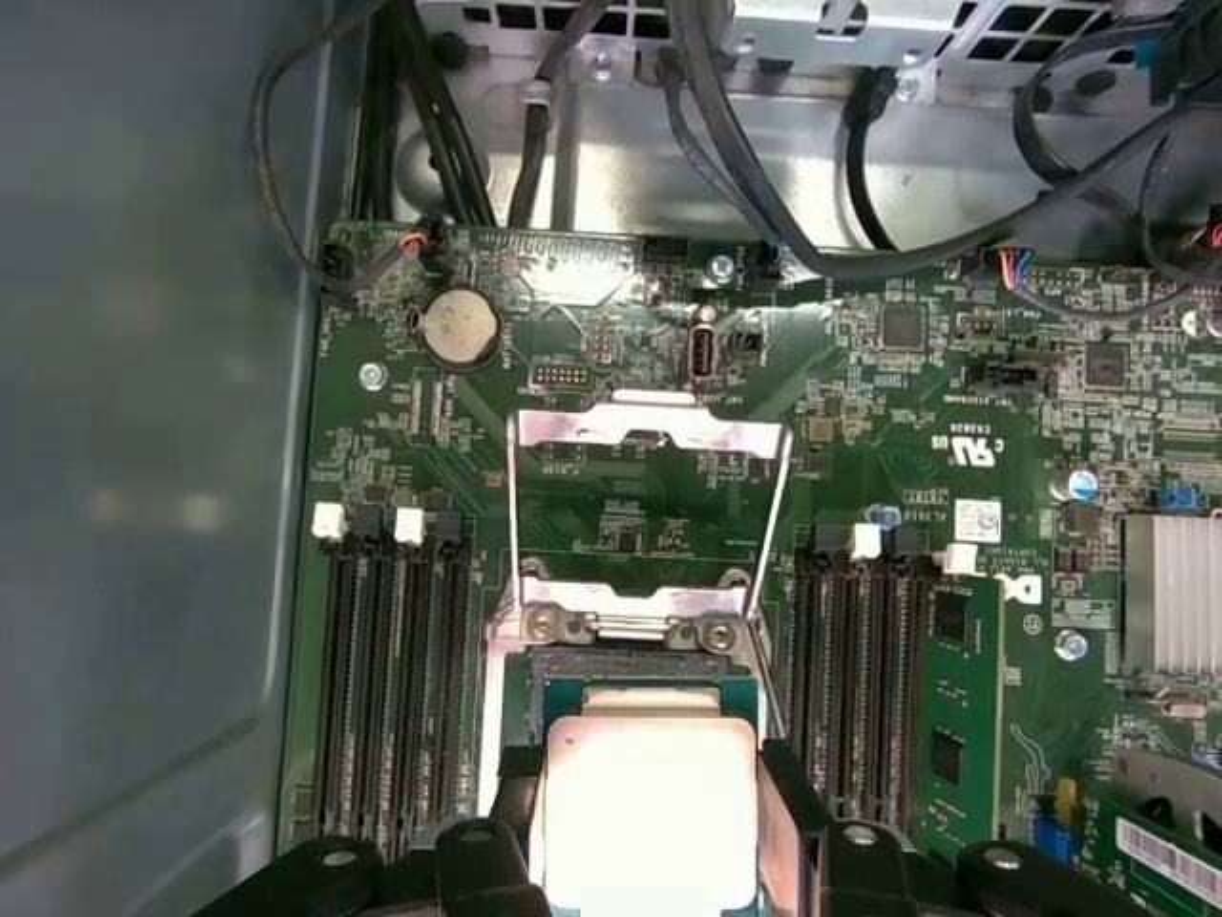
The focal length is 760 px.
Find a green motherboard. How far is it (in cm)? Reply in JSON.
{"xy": [961, 698], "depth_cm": 18.3}
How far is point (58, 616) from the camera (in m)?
0.117
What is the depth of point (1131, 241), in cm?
22.6
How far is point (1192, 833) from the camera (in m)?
0.158
